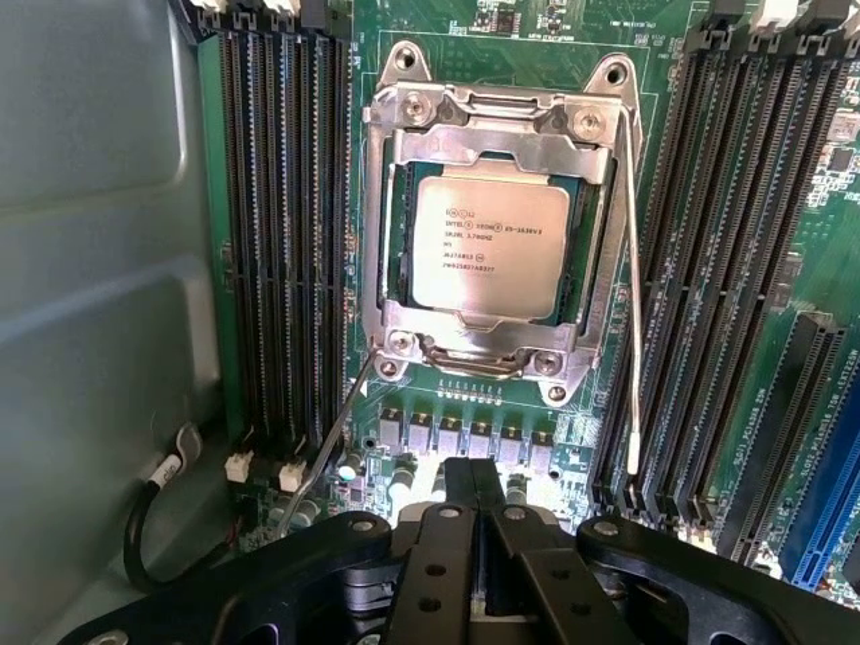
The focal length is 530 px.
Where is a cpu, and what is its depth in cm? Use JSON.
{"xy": [488, 249], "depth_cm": 15.3}
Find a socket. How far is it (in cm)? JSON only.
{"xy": [403, 148], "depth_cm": 14.7}
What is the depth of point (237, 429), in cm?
20.2
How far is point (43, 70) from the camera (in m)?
0.111
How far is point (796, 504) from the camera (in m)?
0.172
